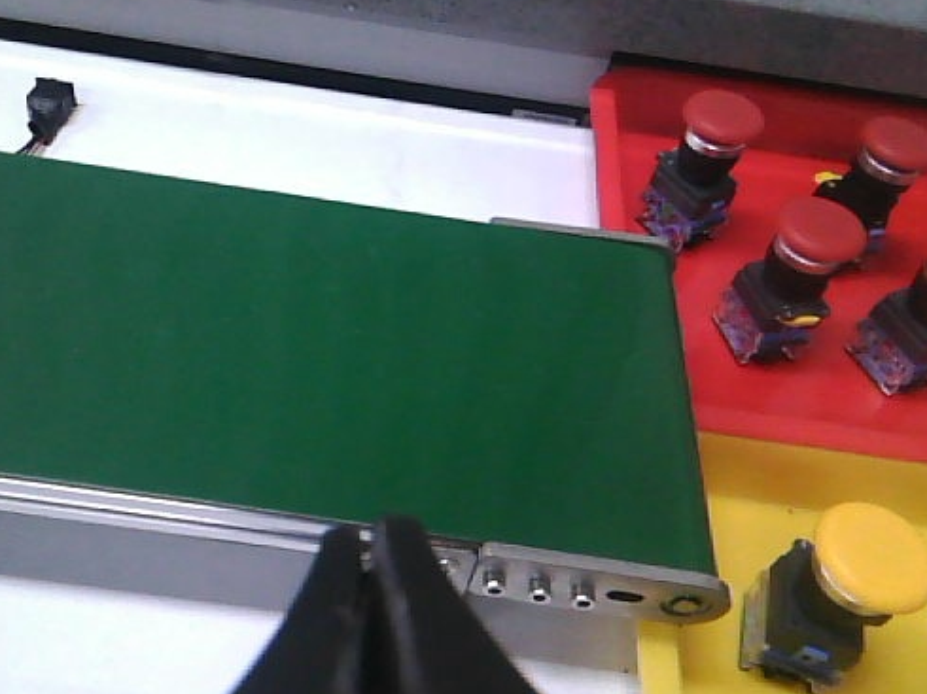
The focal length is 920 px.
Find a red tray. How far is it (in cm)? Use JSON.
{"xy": [818, 401], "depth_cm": 42.8}
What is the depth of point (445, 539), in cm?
29.4
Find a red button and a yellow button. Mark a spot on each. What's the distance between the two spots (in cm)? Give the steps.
Red button: at (717, 116), depth ≈ 43.6 cm
Yellow button: at (876, 562), depth ≈ 28.8 cm
Gap in the image plane ≈ 17.4 cm
Depth gap = 43.6 - 28.8 = 14.8 cm
Total distance = sqrt(gap in the image plane^2 + depth gap^2) = sqrt(17.4^2 + 14.8^2) = 22.8 cm
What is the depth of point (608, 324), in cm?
35.8
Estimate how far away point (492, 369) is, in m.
0.339
